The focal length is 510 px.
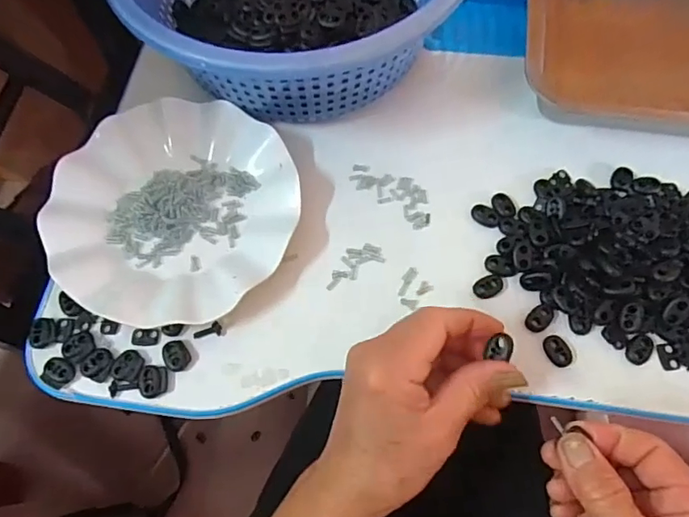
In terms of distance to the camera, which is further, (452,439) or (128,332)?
(128,332)

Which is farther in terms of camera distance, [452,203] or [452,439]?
[452,203]

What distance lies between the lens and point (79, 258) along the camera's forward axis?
1.201ft

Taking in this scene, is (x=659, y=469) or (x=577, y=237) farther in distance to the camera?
(x=577, y=237)

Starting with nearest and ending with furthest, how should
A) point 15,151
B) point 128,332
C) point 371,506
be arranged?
1. point 371,506
2. point 128,332
3. point 15,151

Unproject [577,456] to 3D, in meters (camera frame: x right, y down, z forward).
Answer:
(0.118, 0.100, 0.261)

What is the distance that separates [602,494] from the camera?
245 millimetres

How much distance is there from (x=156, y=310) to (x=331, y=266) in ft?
0.41

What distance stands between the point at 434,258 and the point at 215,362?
171mm

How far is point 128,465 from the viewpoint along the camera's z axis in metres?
0.94

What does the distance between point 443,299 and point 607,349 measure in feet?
0.37

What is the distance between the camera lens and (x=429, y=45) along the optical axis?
0.46 metres

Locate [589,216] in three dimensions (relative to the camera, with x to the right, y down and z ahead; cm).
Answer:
(17.6, -3.0, 36.9)

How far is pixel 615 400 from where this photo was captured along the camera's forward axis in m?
0.34

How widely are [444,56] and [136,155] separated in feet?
0.91

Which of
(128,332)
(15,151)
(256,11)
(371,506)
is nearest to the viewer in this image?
(371,506)

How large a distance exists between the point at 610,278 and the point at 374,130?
211mm

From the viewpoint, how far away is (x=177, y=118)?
1.361ft

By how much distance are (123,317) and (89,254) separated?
0.201 ft

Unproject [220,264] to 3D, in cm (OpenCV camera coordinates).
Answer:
(-9.0, 0.4, 37.2)

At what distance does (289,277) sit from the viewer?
1.223ft

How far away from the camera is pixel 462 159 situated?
409mm

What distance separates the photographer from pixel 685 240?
1.172ft
